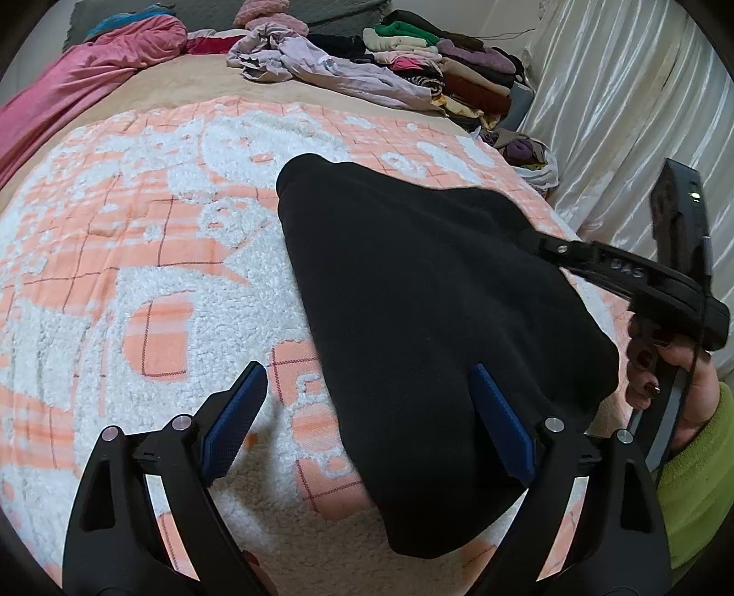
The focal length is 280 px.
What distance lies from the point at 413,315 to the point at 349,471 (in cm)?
8.7

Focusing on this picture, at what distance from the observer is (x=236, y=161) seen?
9.98 inches

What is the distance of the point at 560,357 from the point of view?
0.146 m

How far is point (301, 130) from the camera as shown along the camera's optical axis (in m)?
0.336

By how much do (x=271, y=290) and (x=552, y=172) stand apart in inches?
63.03

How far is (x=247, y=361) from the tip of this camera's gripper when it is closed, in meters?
0.066

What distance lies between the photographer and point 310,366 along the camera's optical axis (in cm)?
15.3

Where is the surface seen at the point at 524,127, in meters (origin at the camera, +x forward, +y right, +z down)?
(1.405, 1.026, -1.076)

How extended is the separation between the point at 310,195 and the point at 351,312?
87 millimetres

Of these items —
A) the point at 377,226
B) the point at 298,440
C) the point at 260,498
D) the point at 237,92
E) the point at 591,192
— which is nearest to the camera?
the point at 260,498

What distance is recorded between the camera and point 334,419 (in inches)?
5.46

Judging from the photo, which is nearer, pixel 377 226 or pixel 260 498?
pixel 260 498

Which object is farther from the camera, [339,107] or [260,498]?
[339,107]

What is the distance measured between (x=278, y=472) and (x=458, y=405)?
3.56 inches

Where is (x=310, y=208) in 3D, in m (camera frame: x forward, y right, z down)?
(0.173, -0.036, -0.054)

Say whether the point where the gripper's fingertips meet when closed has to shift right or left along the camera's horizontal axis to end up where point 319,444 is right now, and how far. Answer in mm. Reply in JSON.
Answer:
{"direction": "left", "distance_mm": 24}

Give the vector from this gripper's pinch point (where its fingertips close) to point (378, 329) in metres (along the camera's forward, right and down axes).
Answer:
(0.005, 0.006, -0.017)

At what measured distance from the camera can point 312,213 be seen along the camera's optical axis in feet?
0.563

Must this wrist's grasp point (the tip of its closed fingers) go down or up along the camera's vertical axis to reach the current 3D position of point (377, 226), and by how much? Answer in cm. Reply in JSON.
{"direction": "up", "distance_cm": 7.3}

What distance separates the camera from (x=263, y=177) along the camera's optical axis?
0.814ft

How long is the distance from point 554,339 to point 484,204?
125 millimetres

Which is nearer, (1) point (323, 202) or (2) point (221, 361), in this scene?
(2) point (221, 361)

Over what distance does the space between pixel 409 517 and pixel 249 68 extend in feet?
2.836

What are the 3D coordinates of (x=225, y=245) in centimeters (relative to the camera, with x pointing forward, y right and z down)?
(18.3, -10.1, -3.3)

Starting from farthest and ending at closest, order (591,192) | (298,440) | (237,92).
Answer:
(591,192) > (237,92) > (298,440)

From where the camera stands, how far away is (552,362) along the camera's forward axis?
14.6 cm

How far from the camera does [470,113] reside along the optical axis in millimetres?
1349
